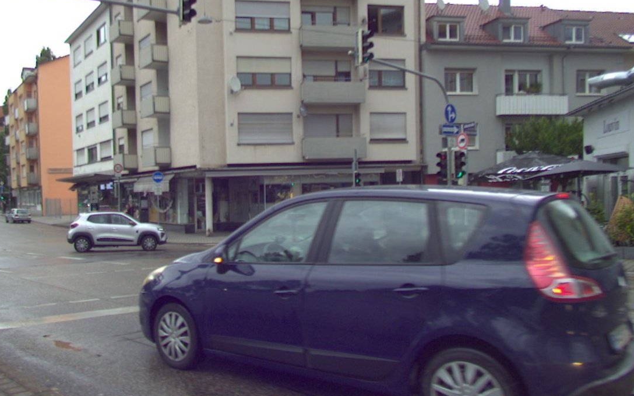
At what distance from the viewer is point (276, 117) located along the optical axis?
30.6 m

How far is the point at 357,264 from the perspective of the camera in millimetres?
4187

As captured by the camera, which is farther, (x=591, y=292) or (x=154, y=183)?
(x=154, y=183)

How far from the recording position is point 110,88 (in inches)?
1633

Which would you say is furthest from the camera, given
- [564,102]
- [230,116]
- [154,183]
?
[564,102]

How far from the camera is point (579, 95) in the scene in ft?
120

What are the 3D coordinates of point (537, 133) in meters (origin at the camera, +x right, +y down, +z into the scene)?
(11.05, -3.22, 31.90)

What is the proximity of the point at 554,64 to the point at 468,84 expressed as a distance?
5.29 m

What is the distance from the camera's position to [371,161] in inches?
1272

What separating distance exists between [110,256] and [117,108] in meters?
23.0

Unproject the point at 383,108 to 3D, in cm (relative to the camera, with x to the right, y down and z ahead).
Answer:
(345, -473, 3255)

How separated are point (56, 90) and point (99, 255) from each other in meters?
53.1

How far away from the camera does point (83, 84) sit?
47.6 meters

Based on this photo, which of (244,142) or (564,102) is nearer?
(244,142)

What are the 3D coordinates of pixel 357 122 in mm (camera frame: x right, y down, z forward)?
(2102, -4004, 32550)

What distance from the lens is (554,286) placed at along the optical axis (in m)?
3.51

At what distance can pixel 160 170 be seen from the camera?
34040 mm

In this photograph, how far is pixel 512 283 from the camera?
357cm

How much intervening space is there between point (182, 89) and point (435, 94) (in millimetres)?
13916

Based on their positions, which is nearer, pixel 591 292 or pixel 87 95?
pixel 591 292

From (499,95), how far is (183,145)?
1802 centimetres

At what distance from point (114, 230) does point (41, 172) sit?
5053 centimetres

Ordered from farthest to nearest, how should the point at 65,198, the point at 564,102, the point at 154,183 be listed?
the point at 65,198 > the point at 564,102 > the point at 154,183
